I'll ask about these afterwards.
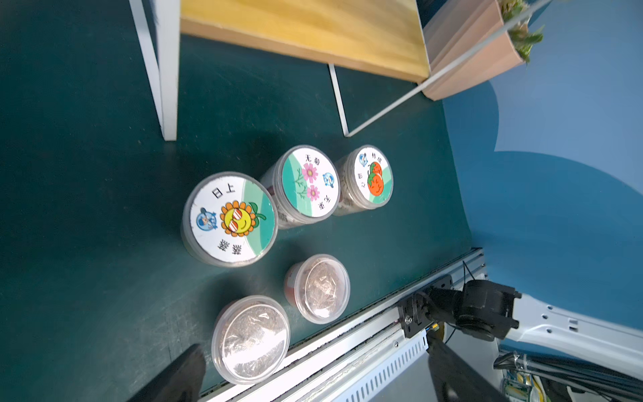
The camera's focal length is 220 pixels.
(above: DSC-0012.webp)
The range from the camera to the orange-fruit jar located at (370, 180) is thirty-one centimetres.
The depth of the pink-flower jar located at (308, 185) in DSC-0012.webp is twenty-five centimetres.
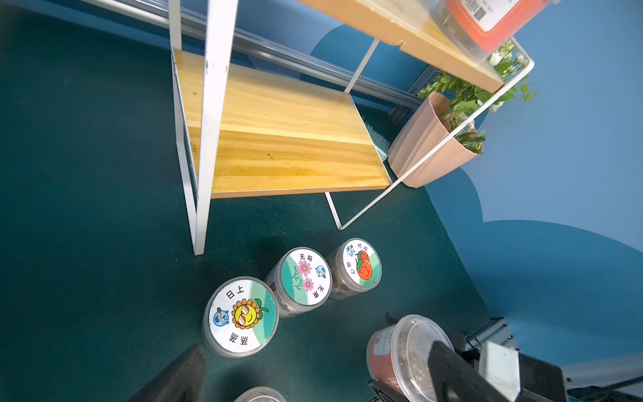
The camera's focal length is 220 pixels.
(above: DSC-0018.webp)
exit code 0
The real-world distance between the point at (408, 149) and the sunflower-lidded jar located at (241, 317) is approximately fifty-five centimetres.
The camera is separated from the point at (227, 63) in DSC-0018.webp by twelve centimetres.
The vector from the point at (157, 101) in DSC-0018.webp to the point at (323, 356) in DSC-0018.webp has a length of fifty-one centimetres.
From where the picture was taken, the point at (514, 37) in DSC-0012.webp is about forty-five centimetres away.
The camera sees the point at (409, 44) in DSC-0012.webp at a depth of twenty-seven centimetres.
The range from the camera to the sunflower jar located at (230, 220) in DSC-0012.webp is twenty centimetres.
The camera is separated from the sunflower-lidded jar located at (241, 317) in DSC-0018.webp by twenty-five centimetres.
